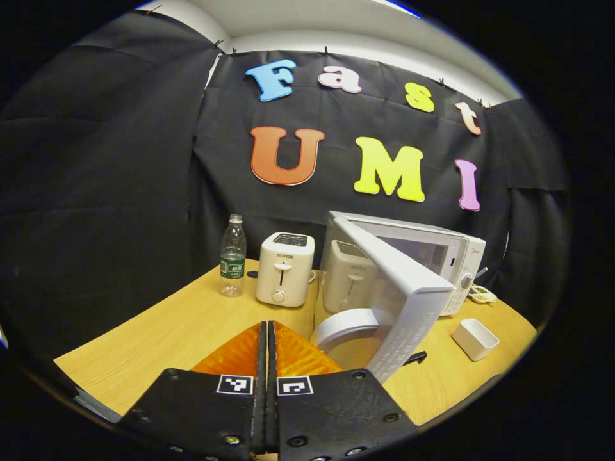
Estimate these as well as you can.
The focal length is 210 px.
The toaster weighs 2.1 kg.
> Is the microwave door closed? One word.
No
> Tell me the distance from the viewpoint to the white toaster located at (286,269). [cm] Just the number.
41.4
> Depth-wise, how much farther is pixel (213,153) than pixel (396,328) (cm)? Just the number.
64.1
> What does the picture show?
A gripper faces a wooden table with a bottle, a toaster, an open microwave and a small white container, in front of a black curtain with colorful letters.
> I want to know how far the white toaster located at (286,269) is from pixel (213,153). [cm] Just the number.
66.0
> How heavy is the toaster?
2.1 kg
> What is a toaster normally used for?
It is used for browning slices of bread with heat.
